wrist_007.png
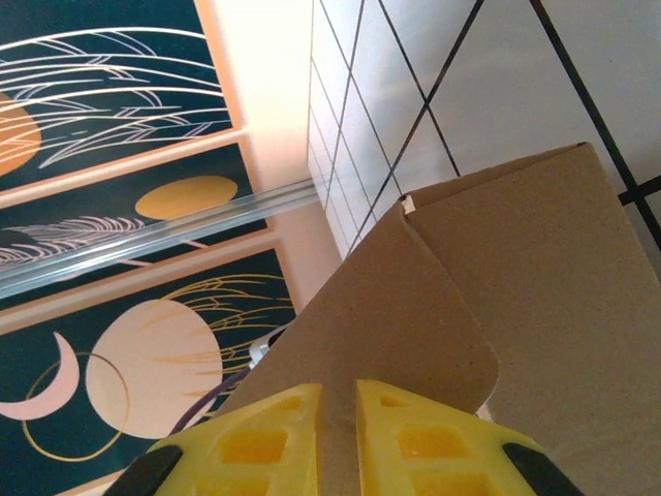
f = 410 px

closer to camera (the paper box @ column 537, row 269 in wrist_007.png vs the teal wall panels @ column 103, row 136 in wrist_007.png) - the paper box
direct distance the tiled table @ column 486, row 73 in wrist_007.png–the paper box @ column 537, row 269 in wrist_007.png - 116mm
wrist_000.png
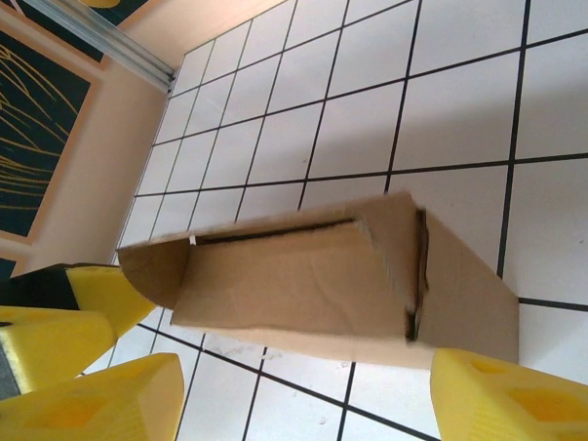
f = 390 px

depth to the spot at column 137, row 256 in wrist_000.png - 189mm
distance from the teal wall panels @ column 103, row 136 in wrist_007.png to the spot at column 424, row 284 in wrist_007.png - 511mm
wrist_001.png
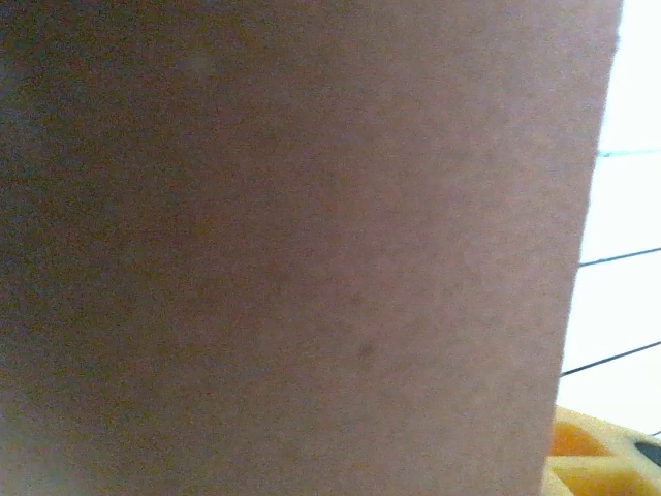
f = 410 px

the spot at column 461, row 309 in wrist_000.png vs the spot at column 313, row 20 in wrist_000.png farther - the spot at column 313, row 20 in wrist_000.png
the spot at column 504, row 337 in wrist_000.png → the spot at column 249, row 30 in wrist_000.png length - 579mm
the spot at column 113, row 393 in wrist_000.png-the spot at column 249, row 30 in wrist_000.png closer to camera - the spot at column 113, row 393 in wrist_000.png
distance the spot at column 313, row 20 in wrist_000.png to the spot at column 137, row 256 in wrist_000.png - 439mm
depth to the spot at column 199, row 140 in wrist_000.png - 604mm
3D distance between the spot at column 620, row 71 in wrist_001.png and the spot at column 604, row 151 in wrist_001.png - 76mm
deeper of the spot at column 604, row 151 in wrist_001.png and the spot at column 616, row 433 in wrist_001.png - the spot at column 604, row 151 in wrist_001.png
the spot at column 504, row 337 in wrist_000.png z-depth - 211mm
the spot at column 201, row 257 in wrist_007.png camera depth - 824mm
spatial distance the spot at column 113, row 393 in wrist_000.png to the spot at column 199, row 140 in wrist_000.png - 569mm
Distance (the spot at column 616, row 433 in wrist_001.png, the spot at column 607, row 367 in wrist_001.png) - 413mm
